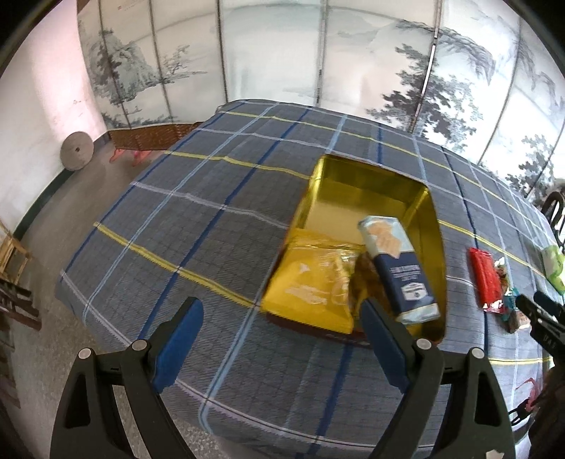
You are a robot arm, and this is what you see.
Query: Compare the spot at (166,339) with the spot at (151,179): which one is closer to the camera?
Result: the spot at (166,339)
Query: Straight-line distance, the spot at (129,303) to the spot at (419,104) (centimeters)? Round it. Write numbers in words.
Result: one hundred nineteen centimetres
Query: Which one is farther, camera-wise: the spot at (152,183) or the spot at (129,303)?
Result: the spot at (152,183)
